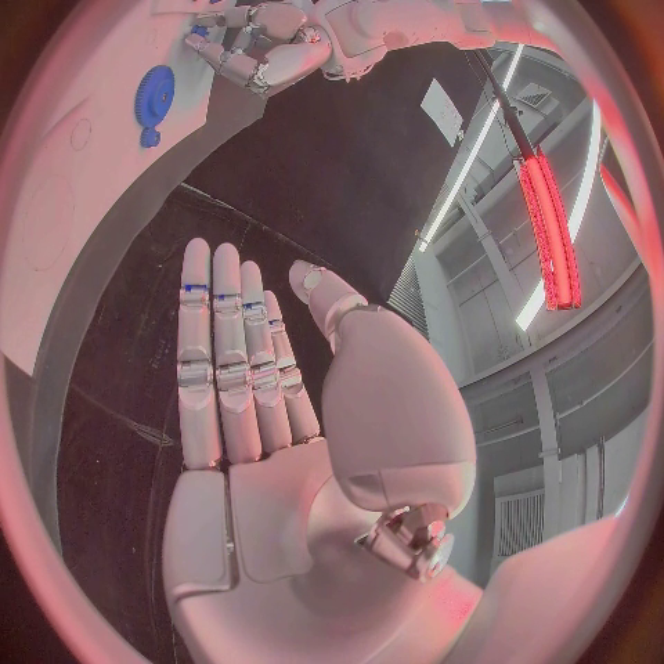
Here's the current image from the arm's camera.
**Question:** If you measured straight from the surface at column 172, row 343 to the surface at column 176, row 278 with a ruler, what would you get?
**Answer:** 21.0 cm

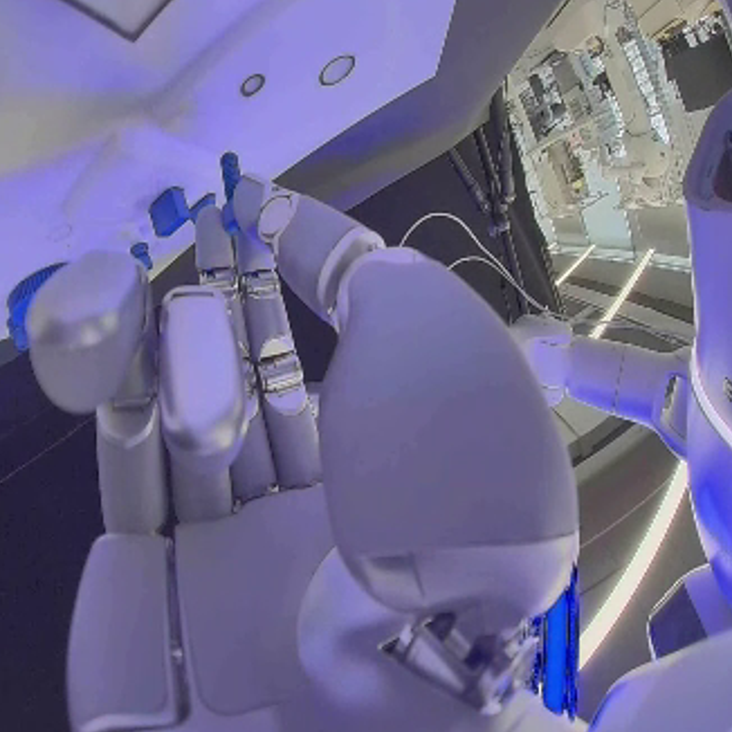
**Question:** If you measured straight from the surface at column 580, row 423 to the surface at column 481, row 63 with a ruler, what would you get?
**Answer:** 473.5 cm

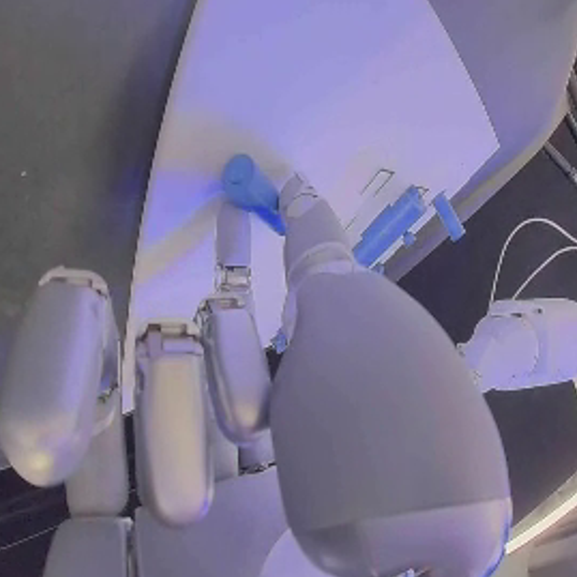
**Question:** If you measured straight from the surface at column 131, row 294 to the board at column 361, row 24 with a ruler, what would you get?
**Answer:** 14.3 cm

